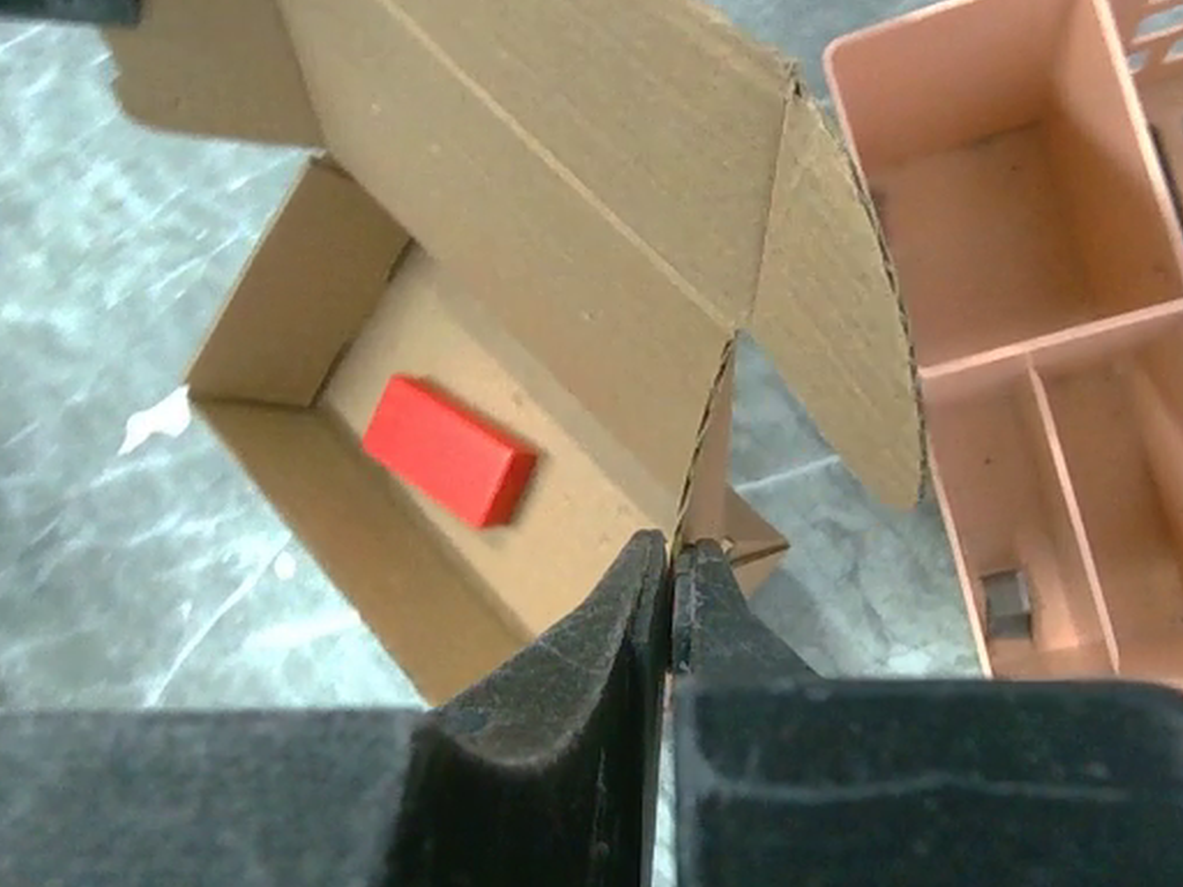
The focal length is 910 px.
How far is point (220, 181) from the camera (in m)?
0.36
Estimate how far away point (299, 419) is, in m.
0.33
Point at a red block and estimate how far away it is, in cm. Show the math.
Pixel: (426, 437)
Edges: (378, 408), (518, 497)
Size in pixels = √((518 - 378)² + (497 - 408)²) = 166 px
True size ≈ 5.8 cm
Distance = focal length · true size / size in pixels = 910 · 5.8 / 166 = 31.8 cm
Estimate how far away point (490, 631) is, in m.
0.30
